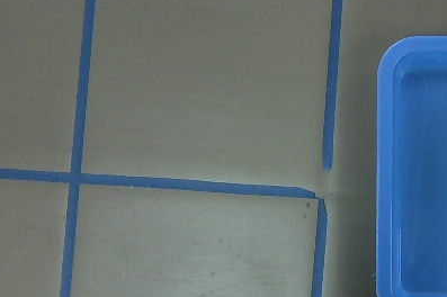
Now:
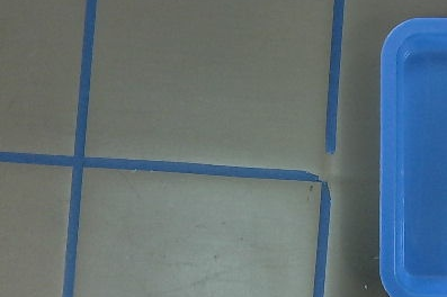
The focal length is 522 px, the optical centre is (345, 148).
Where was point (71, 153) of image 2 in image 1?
[67, 170]
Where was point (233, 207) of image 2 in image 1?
[230, 224]
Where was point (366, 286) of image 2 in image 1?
out of view
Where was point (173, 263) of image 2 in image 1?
[170, 281]
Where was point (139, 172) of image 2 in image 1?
[135, 189]
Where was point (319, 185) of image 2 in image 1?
[316, 201]
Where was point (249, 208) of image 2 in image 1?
[246, 225]
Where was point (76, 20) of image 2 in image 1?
[73, 37]
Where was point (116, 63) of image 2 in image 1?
[113, 80]
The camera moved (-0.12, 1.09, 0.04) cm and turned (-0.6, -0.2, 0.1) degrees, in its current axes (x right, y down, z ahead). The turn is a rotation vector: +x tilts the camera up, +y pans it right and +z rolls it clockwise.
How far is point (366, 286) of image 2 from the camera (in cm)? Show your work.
Match in image 1: out of view, so can't triangulate
Depth: about 50.2 cm
